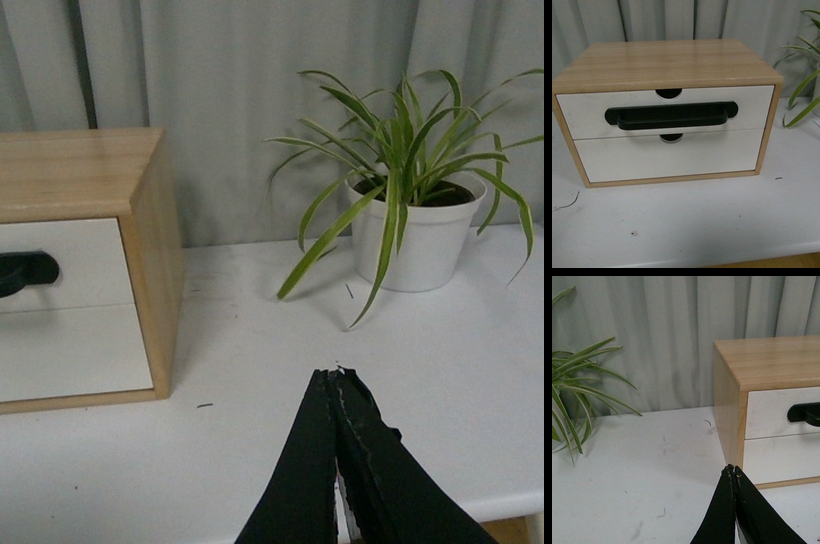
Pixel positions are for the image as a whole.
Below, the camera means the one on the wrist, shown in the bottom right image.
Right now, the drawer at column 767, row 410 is 9.2 inches from the gripper tips.
